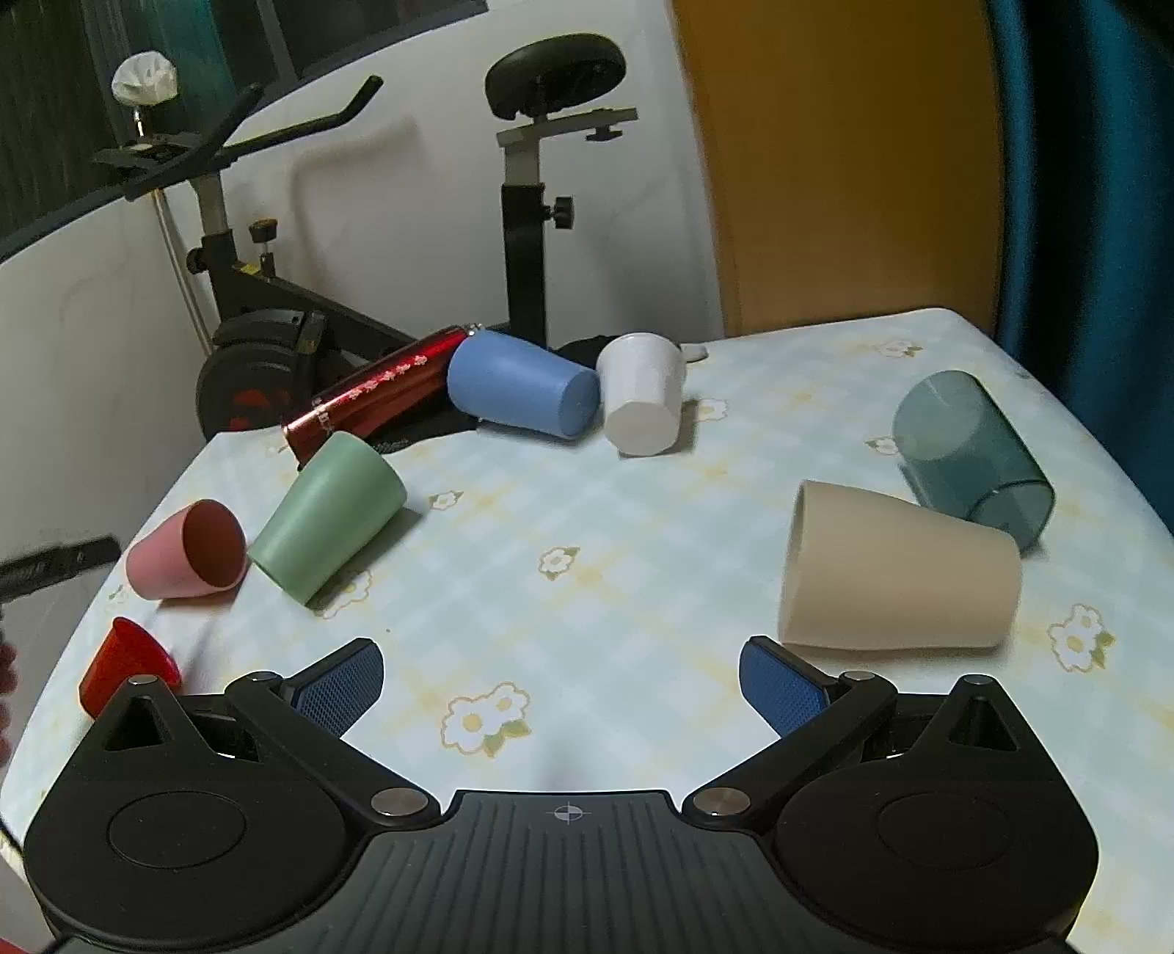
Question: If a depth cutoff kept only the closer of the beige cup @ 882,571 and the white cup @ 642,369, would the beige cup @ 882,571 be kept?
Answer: yes

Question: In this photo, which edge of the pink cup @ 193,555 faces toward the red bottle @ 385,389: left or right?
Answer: right

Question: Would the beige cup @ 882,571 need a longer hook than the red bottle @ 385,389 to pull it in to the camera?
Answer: no

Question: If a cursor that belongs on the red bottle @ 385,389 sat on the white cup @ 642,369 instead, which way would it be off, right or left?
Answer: right

